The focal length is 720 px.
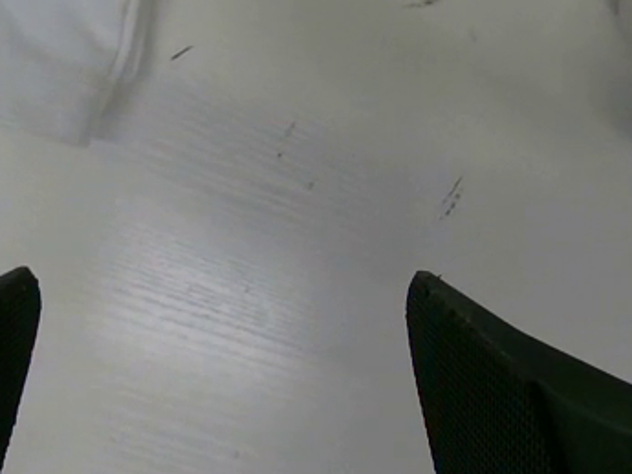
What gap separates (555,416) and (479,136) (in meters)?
0.20

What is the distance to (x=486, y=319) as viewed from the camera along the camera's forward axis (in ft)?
0.39

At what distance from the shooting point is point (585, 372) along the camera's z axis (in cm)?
9.4

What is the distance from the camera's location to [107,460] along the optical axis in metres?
0.29

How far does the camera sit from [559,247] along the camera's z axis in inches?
11.93

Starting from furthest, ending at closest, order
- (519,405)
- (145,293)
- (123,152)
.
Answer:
(145,293), (123,152), (519,405)

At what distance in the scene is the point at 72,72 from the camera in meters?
0.22

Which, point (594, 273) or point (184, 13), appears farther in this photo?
point (594, 273)

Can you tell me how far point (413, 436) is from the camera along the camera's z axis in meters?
0.33

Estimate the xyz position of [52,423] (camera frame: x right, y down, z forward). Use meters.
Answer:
(-0.102, 0.072, 0.274)

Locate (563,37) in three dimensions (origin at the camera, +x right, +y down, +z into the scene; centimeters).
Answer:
(8.8, -7.2, 26.2)

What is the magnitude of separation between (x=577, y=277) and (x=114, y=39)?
21.1 cm

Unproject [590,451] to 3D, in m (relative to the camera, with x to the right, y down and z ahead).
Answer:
(0.026, 0.020, 0.072)

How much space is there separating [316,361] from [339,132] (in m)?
0.10

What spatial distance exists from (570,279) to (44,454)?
226 mm

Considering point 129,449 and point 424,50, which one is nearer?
point 424,50

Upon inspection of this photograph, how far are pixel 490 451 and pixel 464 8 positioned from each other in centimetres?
18.3

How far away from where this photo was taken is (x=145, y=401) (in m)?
0.28

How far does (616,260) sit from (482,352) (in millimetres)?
235

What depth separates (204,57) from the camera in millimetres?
229

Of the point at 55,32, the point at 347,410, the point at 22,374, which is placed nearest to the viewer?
the point at 22,374

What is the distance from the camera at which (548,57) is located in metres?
0.26
